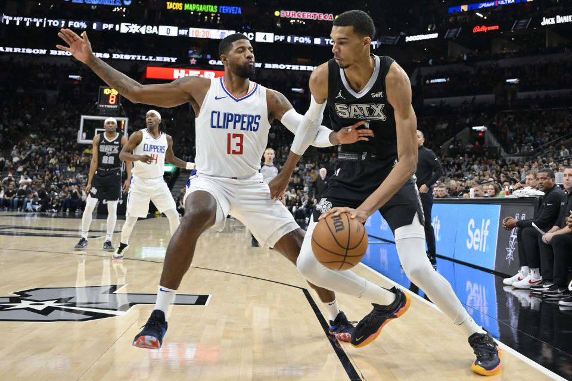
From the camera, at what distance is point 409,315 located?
4.03 m

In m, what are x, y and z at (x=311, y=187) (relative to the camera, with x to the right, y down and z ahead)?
(1.19, -0.12, 22.11)

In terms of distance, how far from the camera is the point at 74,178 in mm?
22047

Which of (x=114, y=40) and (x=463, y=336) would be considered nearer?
(x=463, y=336)

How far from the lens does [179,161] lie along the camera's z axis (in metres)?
6.41

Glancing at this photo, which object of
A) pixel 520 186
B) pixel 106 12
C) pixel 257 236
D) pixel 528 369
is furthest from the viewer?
pixel 106 12

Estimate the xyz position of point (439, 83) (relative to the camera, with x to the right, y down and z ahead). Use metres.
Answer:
(10.36, -7.26, 32.56)

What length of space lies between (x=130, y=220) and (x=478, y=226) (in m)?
5.21

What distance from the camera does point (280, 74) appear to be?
117 ft

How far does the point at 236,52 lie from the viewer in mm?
3520

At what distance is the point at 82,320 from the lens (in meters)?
3.46

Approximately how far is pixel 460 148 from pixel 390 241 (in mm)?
17126

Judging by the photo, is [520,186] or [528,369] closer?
[528,369]

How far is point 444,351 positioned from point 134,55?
32354mm

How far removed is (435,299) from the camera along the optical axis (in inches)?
111

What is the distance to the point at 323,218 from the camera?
257 centimetres

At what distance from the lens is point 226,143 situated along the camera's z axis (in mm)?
3389

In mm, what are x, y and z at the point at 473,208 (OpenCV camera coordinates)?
(2956, 287, 7605)

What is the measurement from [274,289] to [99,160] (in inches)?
168

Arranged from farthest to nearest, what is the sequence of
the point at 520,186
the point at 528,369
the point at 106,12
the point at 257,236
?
the point at 106,12 → the point at 520,186 → the point at 257,236 → the point at 528,369

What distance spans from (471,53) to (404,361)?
33918 mm

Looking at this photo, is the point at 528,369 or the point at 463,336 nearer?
the point at 528,369

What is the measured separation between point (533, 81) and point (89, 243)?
28.3m
